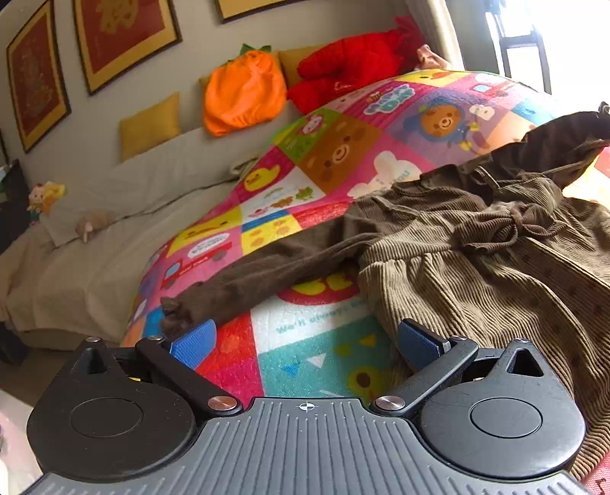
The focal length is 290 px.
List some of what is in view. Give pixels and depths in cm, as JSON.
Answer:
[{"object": "colourful play mat", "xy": [328, 343], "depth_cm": 23.5}, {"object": "red plush", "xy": [355, 72], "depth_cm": 82.9}, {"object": "orange pumpkin plush", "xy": [243, 95], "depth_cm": 102.1}, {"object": "brown corduroy dress", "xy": [495, 259], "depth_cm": 23.8}, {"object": "grey sofa", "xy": [114, 213], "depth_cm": 122.7}]

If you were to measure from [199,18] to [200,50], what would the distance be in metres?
0.186

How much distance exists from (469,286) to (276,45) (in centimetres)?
134.3

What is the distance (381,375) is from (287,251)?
0.214m

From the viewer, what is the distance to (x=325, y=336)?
0.795 feet

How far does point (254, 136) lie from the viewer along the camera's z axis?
1.058 m

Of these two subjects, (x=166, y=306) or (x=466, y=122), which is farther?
(x=466, y=122)

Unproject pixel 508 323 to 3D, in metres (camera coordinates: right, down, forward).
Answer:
(0.158, 0.055, 0.178)

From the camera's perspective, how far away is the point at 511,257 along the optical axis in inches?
9.21

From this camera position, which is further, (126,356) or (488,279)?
(488,279)

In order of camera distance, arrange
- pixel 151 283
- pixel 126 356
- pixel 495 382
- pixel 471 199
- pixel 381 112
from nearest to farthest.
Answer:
pixel 495 382 < pixel 126 356 < pixel 471 199 < pixel 151 283 < pixel 381 112

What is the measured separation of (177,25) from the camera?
98.3 centimetres

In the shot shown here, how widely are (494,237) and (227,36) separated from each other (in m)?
1.416

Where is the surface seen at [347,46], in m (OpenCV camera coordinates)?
(0.147, -0.749, 0.835)

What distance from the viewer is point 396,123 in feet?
1.784

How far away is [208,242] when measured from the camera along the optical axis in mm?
521

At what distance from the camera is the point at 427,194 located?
38.3 centimetres

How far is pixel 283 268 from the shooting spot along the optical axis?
30.5 centimetres
